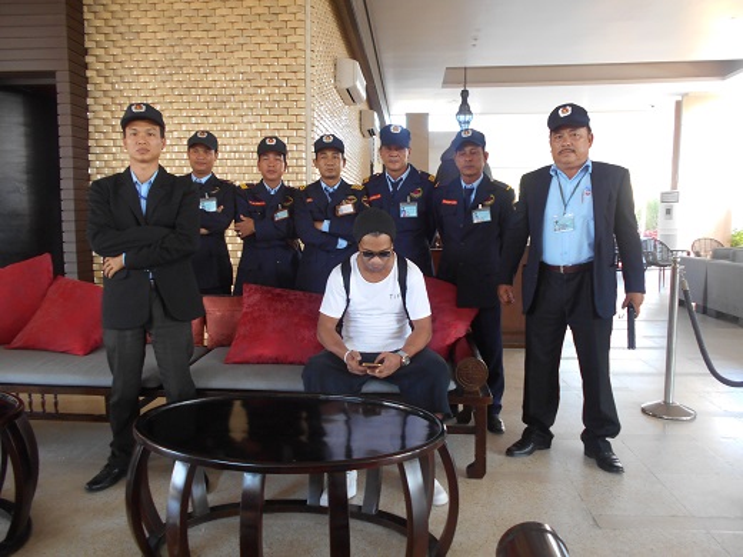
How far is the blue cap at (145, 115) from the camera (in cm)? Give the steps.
Edges: (120, 121), (164, 122)
Real size across the view ≈ 18.6 cm
Apparent size = √((164 - 120)² + (122 - 121)²) = 44 px
Focal length ≈ 560 px
Depth = focal length · real size / apparent size = 560 · 18.6 / 44 = 236.7 cm
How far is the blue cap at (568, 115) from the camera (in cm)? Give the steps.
Edges: (547, 119), (588, 114)
Real size across the view ≈ 19.7 cm
Apparent size = √((588 - 547)² + (119 - 114)²) = 41 px
Depth = focal length · real size / apparent size = 560 · 19.7 / 41 = 269.1 cm
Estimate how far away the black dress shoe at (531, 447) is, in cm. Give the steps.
Edges: (506, 449), (552, 441)
Real size across the view ≈ 23.7 cm
Apparent size = √((552 - 506)² + (449 - 441)²) = 47 px
Depth = focal length · real size / apparent size = 560 · 23.7 / 47 = 282.4 cm
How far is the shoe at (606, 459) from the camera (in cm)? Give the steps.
Edges: (584, 448), (623, 472)
Real size across the view ≈ 22.3 cm
Apparent size = √((623 - 584)² + (472 - 448)²) = 46 px
Depth = focal length · real size / apparent size = 560 · 22.3 / 46 = 271.5 cm
